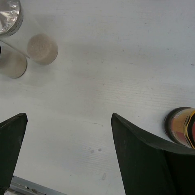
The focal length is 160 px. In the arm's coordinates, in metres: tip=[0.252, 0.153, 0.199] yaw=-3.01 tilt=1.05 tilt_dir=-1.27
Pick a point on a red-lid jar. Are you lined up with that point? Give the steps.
Red-lid jar: pixel (187, 129)
Where the gripper would land, going straight down: (96, 120)
Gap right in the image ≈ 0.122 m
Gap up in the image ≈ -0.012 m
Image right, in the arm's axes = (cos(yaw), sin(yaw)) = (cos(-3.01), sin(-3.01)) = (-0.991, -0.131)
Image up, in the arm's axes = (-sin(yaw), cos(yaw)) = (0.131, -0.991)
Move = gap right * image right + gap up * image up = 0.122 * (-0.991, -0.131) + (-0.012) * (0.131, -0.991) = (-0.122, -0.004) m
Target = tip + move = (0.252, 0.153) + (-0.122, -0.004) = (0.130, 0.149) m
Distance to move = sqrt((-0.122)^2 + (-0.004)^2) = 0.122 m
Lined up (within 0.02 m)? 0.122 >= 0.02, so no
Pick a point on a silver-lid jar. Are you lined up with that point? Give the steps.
Silver-lid jar: pixel (0, 16)
Where the gripper would land, going straight down: (96, 120)
Gap right in the image ≈ -0.110 m
Gap up in the image ≈ 0.141 m
Image right, in the arm's axes = (cos(yaw), sin(yaw)) = (cos(-3.01), sin(-3.01)) = (-0.991, -0.131)
Image up, in the arm's axes = (-sin(yaw), cos(yaw)) = (0.131, -0.991)
Move = gap right * image right + gap up * image up = -0.110 * (-0.991, -0.131) + 0.141 * (0.131, -0.991) = (0.127, -0.125) m
Target = tip + move = (0.252, 0.153) + (0.127, -0.125) = (0.379, 0.028) m
Distance to move = sqrt(0.127^2 + (-0.125)^2) = 0.178 m
Lined up (within 0.02 m)? 0.178 >= 0.02, so no
